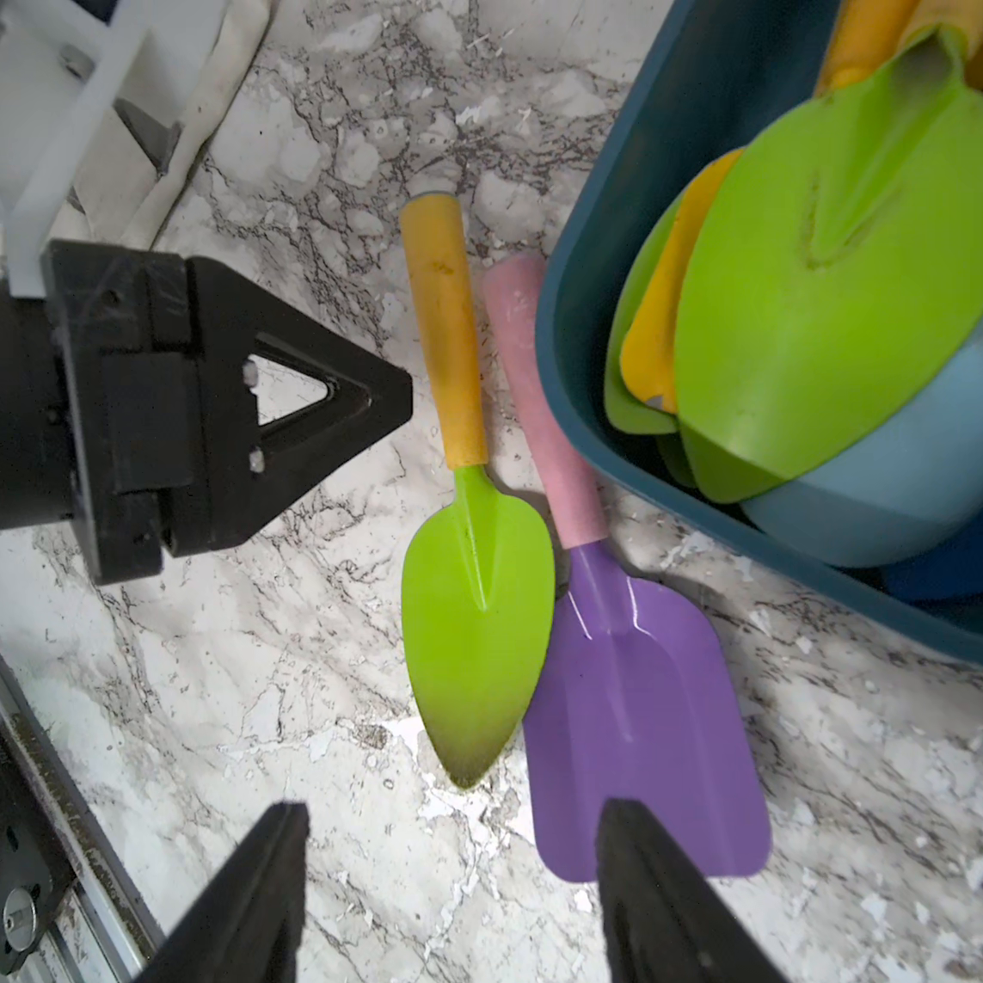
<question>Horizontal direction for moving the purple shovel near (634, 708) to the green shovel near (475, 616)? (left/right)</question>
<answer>left</answer>
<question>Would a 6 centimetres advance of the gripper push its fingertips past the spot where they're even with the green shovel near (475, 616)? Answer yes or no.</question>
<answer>no</answer>
